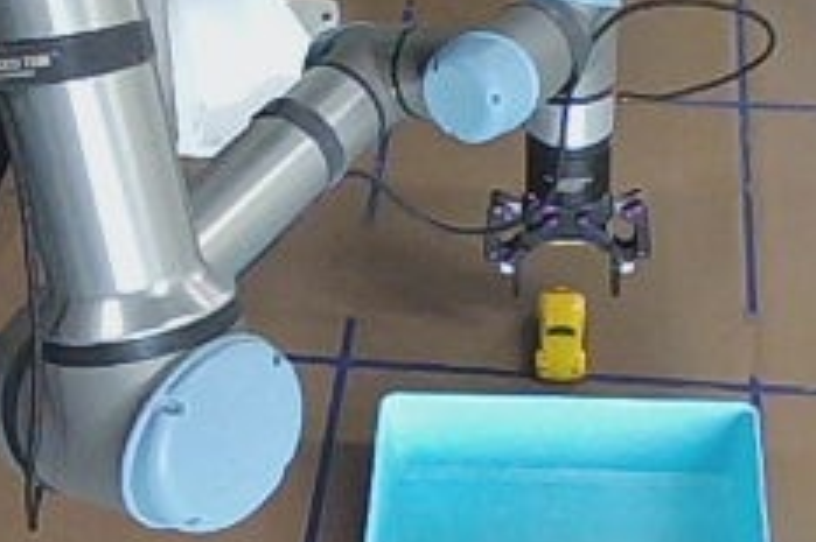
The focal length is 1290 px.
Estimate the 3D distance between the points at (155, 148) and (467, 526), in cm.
54.1
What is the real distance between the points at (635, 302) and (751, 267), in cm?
13.0
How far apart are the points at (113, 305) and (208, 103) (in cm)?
79.2
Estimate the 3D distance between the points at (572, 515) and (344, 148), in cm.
38.1
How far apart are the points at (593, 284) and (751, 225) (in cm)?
18.8
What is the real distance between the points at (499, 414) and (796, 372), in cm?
31.6
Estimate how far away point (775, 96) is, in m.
1.48
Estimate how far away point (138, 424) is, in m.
0.70
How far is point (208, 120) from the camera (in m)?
1.42
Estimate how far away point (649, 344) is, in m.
1.27
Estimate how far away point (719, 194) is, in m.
1.39
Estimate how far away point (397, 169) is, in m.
1.41
